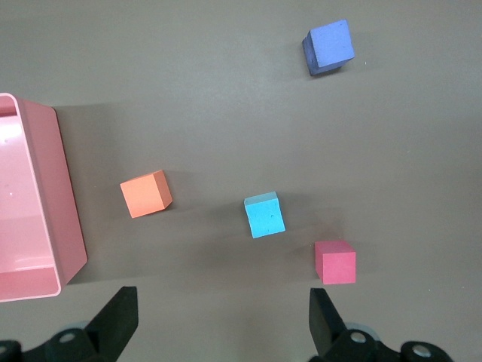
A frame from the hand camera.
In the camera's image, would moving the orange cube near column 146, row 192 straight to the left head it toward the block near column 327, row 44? no
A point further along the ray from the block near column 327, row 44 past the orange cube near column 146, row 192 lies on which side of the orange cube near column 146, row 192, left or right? left
